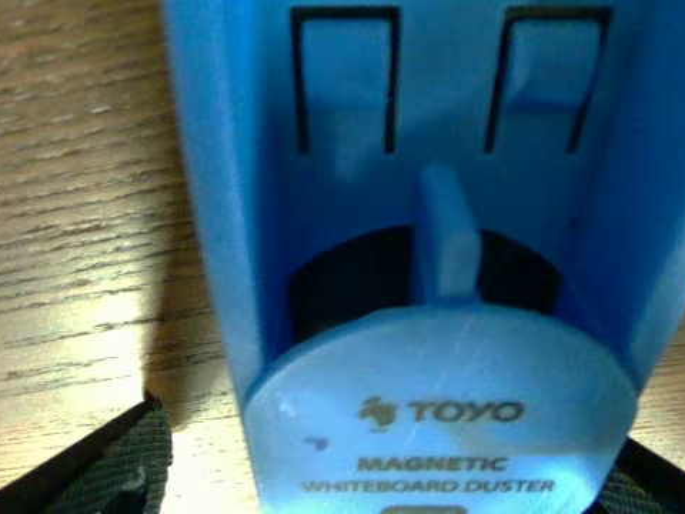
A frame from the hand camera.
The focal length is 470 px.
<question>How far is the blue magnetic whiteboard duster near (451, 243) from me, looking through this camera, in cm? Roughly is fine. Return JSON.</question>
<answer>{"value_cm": 5}</answer>
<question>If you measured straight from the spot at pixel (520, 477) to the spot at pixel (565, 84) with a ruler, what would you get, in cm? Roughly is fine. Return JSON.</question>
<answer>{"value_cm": 5}</answer>
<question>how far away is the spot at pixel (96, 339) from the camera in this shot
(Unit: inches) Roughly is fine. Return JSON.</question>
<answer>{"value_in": 3}</answer>
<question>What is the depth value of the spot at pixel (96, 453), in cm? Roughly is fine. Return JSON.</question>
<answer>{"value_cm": 7}</answer>
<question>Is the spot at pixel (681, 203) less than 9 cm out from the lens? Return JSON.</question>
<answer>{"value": true}</answer>
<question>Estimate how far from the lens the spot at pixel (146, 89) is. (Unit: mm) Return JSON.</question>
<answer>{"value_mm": 62}</answer>
